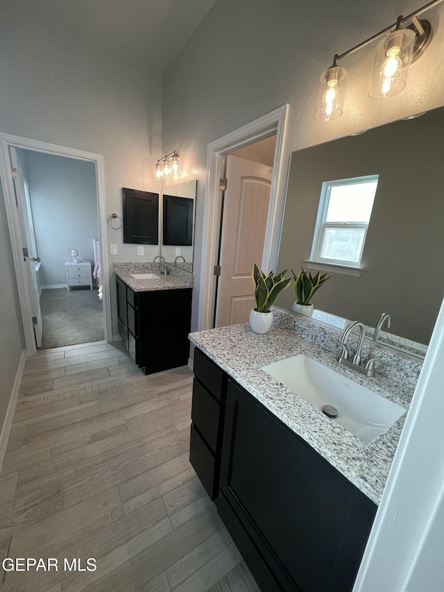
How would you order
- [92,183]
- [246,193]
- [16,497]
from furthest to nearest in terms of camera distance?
1. [92,183]
2. [246,193]
3. [16,497]

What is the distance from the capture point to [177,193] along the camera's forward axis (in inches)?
99.2

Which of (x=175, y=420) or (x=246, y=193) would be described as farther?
(x=246, y=193)

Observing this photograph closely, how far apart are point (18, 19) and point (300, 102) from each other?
8.32 feet

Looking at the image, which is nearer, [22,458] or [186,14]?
[22,458]

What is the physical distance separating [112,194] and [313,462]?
115 inches

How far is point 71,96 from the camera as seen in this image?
88.6 inches

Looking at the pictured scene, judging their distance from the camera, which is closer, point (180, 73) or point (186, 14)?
point (186, 14)

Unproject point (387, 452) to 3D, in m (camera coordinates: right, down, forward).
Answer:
(0.42, 0.40, 0.60)

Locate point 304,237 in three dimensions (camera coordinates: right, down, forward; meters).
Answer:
(0.46, -0.32, 1.31)

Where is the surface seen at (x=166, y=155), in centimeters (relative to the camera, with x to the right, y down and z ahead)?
(-62, -156, 261)

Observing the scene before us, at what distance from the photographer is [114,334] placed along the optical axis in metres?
2.99

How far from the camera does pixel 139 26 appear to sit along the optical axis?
1997 mm

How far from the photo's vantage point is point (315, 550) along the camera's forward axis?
67 cm

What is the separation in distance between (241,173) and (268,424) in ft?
6.59

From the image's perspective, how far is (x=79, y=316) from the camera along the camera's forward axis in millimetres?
3730

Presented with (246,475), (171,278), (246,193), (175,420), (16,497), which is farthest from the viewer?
(171,278)

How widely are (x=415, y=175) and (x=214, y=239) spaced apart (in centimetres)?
150

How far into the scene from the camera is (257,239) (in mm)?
2398

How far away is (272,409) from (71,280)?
563cm

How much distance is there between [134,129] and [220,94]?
50.6 inches

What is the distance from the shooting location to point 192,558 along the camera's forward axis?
3.44ft

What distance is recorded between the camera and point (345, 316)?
1.16 m
